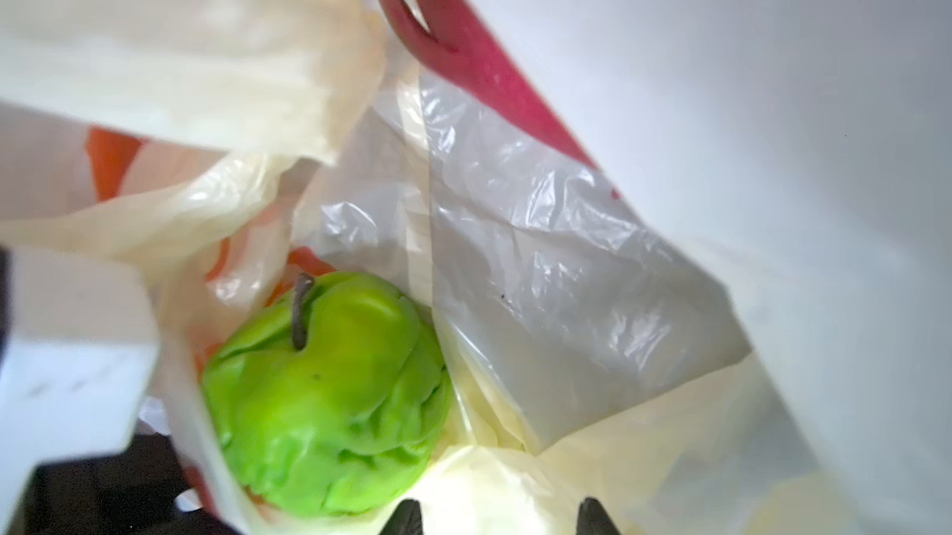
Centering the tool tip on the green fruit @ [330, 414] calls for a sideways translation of 0.050 metres to the left.
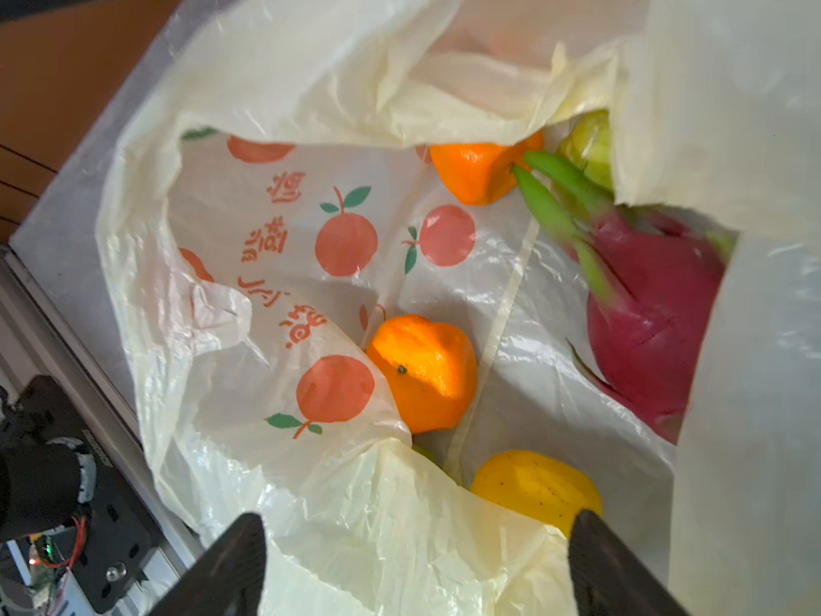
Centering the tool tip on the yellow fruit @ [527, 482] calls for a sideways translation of 0.054 metres to the right.
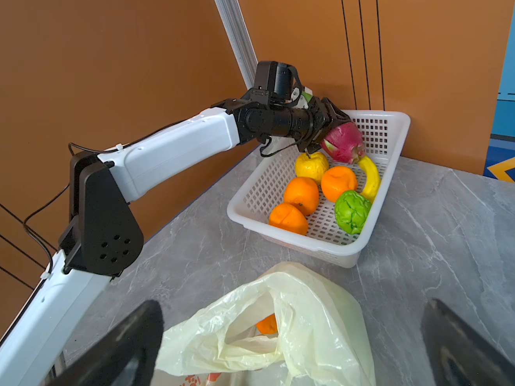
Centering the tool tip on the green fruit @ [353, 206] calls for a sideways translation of 0.104 metres to the right.
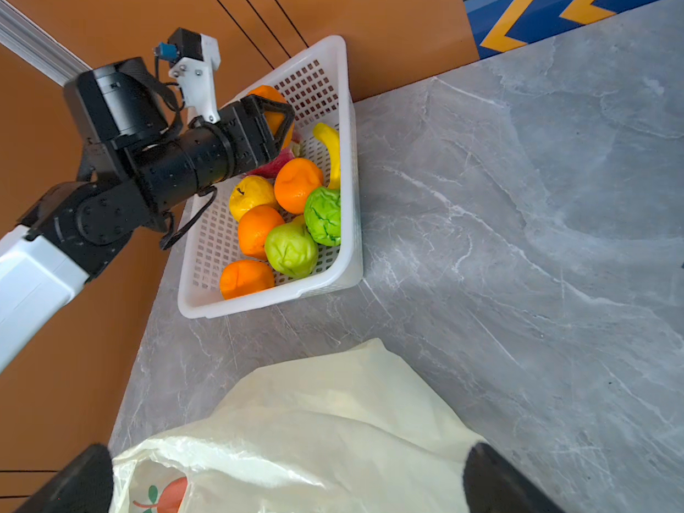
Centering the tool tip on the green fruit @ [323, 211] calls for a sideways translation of 0.039 metres to the right.
